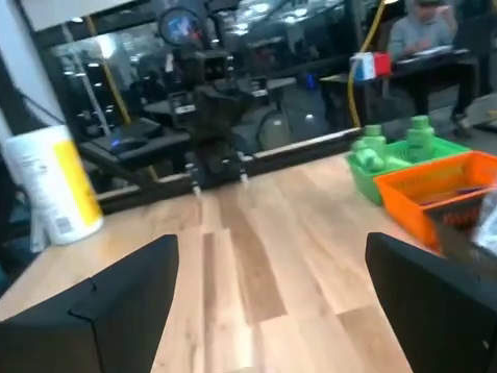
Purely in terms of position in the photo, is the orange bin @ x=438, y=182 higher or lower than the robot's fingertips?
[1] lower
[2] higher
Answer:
2
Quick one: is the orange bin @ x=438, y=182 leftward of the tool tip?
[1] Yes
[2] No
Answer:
2
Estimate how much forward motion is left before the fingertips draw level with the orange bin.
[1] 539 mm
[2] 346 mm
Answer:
2
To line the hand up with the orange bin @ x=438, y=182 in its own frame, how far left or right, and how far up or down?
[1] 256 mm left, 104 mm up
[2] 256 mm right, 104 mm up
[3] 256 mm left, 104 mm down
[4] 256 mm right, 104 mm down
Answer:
4
